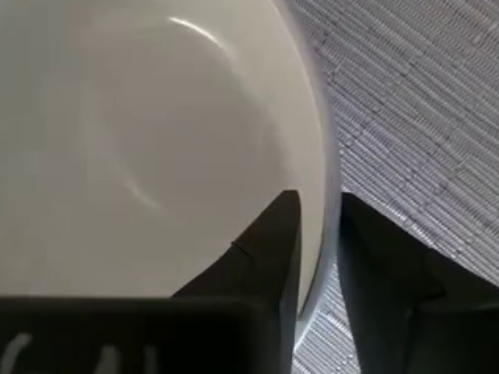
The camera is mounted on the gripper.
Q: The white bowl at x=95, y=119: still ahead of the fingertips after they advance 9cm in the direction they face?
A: no
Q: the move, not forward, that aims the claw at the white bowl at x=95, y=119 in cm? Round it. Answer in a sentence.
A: Slide 8cm left and 1cm up.
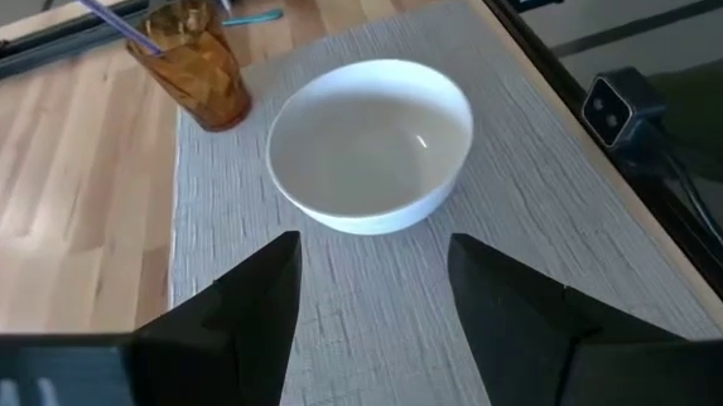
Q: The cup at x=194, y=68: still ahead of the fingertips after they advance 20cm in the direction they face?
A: yes
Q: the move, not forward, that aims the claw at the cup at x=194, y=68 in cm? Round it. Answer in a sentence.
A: Slide 15cm left and 3cm up.
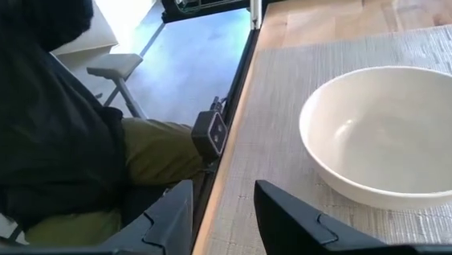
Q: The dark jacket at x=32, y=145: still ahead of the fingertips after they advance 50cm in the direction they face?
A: no
